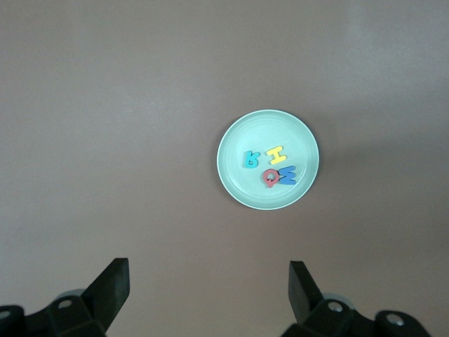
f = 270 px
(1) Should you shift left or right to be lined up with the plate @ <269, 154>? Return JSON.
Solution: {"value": "right"}
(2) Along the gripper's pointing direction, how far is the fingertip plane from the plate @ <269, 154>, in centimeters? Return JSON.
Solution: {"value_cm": 39.4}
